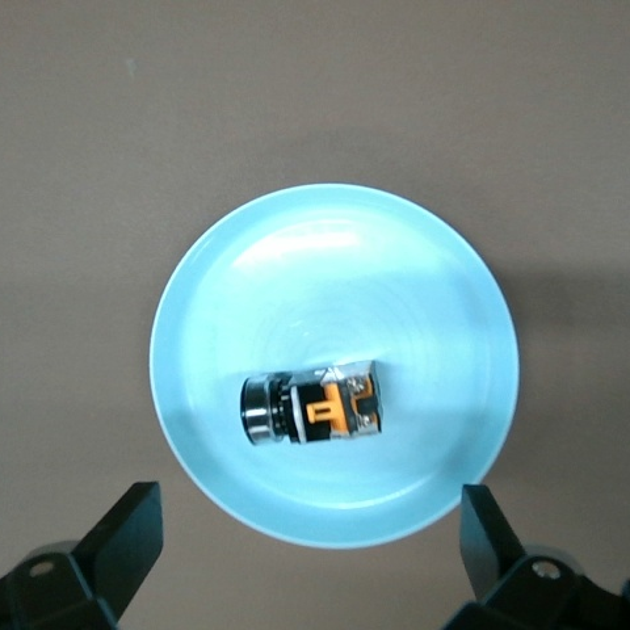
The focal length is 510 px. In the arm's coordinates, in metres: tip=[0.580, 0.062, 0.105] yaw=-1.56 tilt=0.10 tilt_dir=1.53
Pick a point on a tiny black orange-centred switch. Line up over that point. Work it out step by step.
Tiny black orange-centred switch: at (313, 407)
Where the gripper would land: (336, 438)
Gap right in the picture ≈ -0.011 m
Gap up in the picture ≈ 0.015 m
Picture right, in the arm's axes = (cos(yaw), sin(yaw)) = (cos(-1.56), sin(-1.56)) = (0.011, -1.000)
Picture up, in the arm's axes = (-sin(yaw), cos(yaw)) = (1.000, 0.011)
Move = gap right * picture right + gap up * picture up = -0.011 * (0.011, -1.000) + 0.015 * (1.000, 0.011) = (0.015, 0.011) m
Goal = tip + move = (0.580, 0.062) + (0.015, 0.011) = (0.595, 0.073) m
Length of the move = sqrt(0.015^2 + 0.011^2) = 0.019 m
Already lined up (within 0.02 m)? 0.019 < 0.02, so yes
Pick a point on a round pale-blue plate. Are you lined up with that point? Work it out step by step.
Round pale-blue plate: at (444, 263)
Where the gripper would land: (336, 438)
Gap right in the picture ≈ 0.053 m
Gap up in the picture ≈ 0.081 m
Picture right, in the arm's axes = (cos(yaw), sin(yaw)) = (cos(-1.56), sin(-1.56)) = (0.011, -1.000)
Picture up, in the arm's axes = (-sin(yaw), cos(yaw)) = (1.000, 0.011)
Move = gap right * picture right + gap up * picture up = 0.053 * (0.011, -1.000) + 0.081 * (1.000, 0.011) = (0.082, -0.052) m
Goal = tip + move = (0.580, 0.062) + (0.082, -0.052) = (0.662, 0.010) m
Length of the move = sqrt(0.082^2 + (-0.052)^2) = 0.097 m
Lined up (within 0.02 m)? 0.097 >= 0.02, so no
